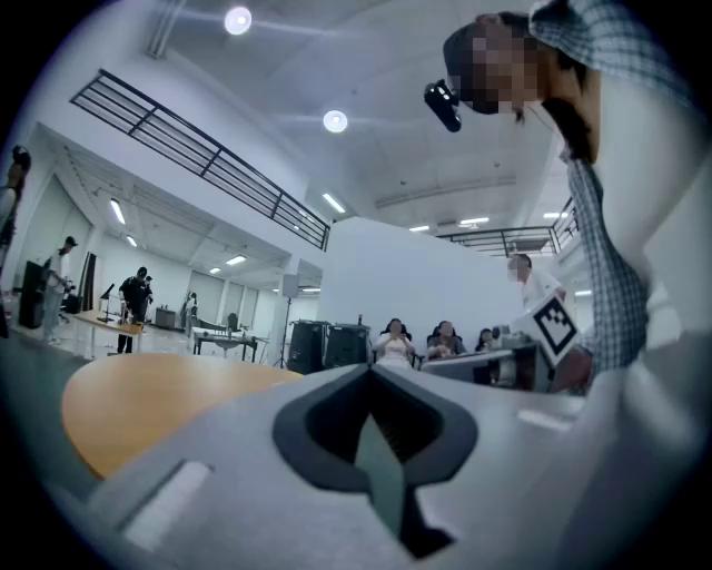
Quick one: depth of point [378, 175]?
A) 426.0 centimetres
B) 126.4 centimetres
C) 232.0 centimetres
A) 426.0 centimetres

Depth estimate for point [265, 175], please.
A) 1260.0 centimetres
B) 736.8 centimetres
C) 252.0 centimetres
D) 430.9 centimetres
C) 252.0 centimetres

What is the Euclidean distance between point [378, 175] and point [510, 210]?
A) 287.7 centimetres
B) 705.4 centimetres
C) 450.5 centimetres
C) 450.5 centimetres

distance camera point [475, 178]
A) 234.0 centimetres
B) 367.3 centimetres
B) 367.3 centimetres

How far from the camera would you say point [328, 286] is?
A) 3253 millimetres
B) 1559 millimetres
A) 3253 millimetres

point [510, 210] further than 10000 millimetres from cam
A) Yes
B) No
B) No

